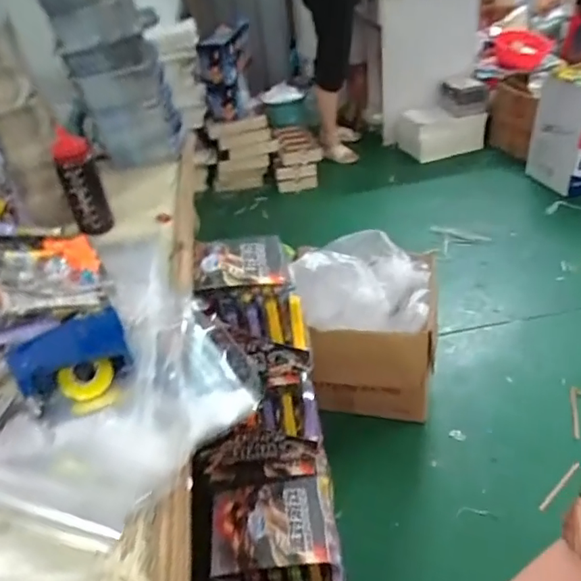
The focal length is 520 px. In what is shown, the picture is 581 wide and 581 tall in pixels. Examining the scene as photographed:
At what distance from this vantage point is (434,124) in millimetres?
2445

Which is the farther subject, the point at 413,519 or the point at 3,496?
the point at 413,519

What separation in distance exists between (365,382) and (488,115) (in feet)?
5.667

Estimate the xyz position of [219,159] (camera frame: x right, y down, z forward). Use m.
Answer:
(-0.322, -0.594, 2.363)

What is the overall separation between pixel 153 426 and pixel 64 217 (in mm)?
604

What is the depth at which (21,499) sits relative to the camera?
18.44 inches

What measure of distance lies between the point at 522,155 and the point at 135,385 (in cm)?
252.5

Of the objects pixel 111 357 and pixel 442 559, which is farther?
pixel 442 559

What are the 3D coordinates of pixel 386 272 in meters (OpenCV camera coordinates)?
(0.229, -0.043, 1.242)

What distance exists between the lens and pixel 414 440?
1.260 m

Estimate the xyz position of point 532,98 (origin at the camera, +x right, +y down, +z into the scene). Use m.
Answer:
(1.044, -0.825, 2.251)

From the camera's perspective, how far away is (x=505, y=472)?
118.0 centimetres

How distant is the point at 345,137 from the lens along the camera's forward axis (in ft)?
8.912

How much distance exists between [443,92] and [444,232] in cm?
75.8

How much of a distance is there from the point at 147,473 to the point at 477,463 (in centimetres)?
92.8

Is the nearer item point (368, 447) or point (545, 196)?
point (368, 447)

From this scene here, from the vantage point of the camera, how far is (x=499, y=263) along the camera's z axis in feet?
5.836

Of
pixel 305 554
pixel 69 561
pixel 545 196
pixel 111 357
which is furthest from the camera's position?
pixel 545 196

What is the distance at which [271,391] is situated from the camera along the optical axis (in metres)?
0.971

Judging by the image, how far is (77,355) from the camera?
619 millimetres

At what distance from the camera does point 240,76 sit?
2286 mm

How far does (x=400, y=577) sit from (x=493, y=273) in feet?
3.484

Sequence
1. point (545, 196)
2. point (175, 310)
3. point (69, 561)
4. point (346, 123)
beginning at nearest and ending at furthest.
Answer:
point (69, 561), point (175, 310), point (545, 196), point (346, 123)
